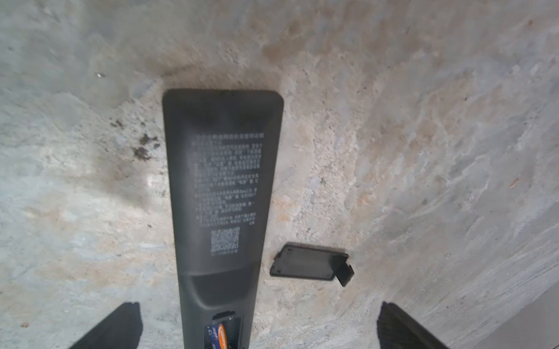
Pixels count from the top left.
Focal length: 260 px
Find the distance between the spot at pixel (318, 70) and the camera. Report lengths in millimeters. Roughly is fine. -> About 107 millimeters.
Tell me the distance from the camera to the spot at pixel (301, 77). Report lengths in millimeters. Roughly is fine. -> About 106 millimeters.
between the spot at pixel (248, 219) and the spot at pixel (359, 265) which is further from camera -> The spot at pixel (359, 265).
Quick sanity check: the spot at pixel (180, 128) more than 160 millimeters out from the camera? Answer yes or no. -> No.
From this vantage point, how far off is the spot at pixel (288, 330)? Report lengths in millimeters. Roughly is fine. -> About 216 millimeters.
